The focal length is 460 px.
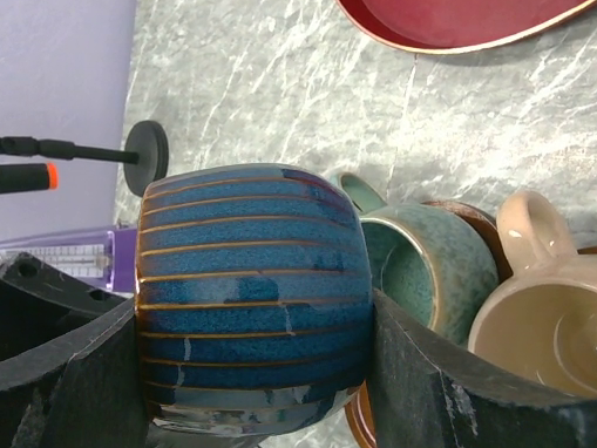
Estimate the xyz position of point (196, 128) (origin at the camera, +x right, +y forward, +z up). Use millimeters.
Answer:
(-127, 573, 118)

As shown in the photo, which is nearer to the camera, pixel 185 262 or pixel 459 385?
pixel 459 385

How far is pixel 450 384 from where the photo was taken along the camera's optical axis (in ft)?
0.24

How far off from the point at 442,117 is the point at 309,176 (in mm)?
248

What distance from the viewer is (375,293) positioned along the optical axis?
0.443ft

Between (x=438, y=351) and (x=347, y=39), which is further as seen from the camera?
(x=347, y=39)

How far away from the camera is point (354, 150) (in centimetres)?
40.2

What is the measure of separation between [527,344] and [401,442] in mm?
191

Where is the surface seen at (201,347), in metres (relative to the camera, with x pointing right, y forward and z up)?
(-0.023, 0.106, -0.029)

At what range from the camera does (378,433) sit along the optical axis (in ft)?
0.39

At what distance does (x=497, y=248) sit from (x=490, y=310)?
0.09m

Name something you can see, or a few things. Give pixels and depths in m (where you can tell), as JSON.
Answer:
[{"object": "ribbed dark blue cup", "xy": [250, 277], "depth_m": 0.109}, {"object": "teal cup", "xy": [425, 264]}]

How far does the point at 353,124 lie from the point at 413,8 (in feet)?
0.33

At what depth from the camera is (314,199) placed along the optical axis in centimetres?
12.4

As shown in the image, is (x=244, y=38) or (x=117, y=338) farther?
(x=244, y=38)

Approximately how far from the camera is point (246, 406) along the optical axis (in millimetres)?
108

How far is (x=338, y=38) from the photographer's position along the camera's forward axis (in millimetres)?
417

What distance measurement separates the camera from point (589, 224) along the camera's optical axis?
0.28 meters
